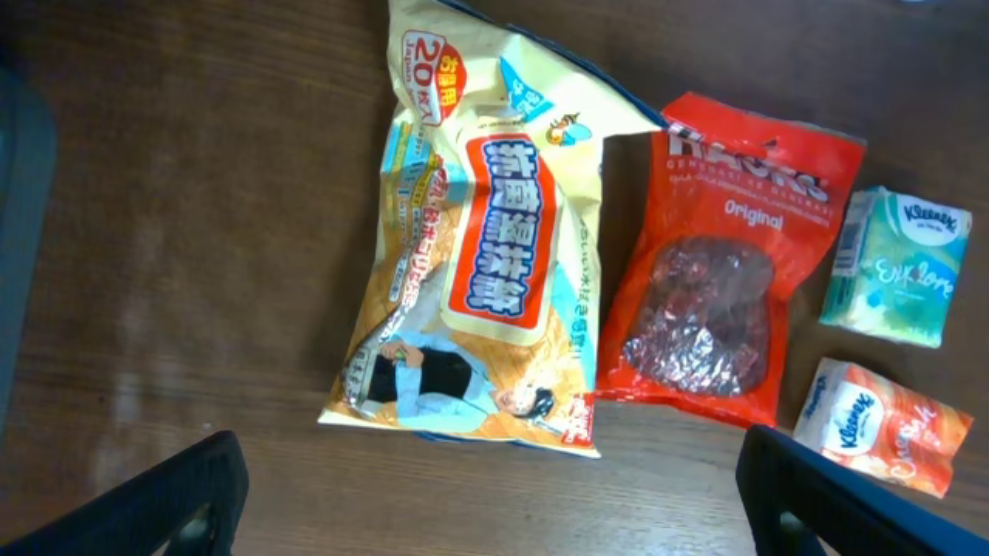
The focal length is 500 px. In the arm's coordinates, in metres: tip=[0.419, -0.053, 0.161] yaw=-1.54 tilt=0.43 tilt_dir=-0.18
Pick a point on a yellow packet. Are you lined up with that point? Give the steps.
Yellow packet: at (472, 365)
Where the gripper would land: (464, 344)
Gap right in the image ≈ 0.004 m
Gap up in the image ≈ -0.009 m
Image right, in the arm's axes = (cos(yaw), sin(yaw)) = (cos(-1.54), sin(-1.54)) = (0.031, -1.000)
Image up, in the arm's axes = (-sin(yaw), cos(yaw)) = (1.000, 0.031)
Move = gap right * image right + gap up * image up = 0.004 * (0.031, -1.000) + (-0.009) * (1.000, 0.031) = (-0.009, -0.004) m
New position = tip + move = (0.419, -0.053) + (-0.009, -0.004) = (0.410, -0.057) m
Distance to move = sqrt((-0.009)^2 + (-0.004)^2) = 0.010 m
Lined up (within 0.02 m)? 0.010 < 0.02, so yes
